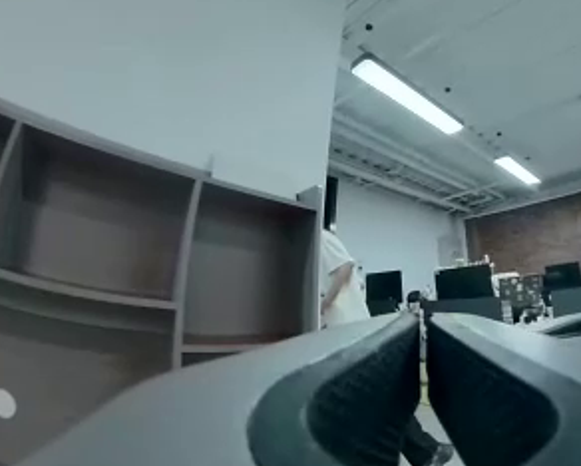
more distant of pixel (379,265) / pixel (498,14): Pixel (379,265)
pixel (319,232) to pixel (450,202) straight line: 4.8 m
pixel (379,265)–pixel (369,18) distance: 3.7 m
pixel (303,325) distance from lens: 0.7 m
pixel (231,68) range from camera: 0.8 m
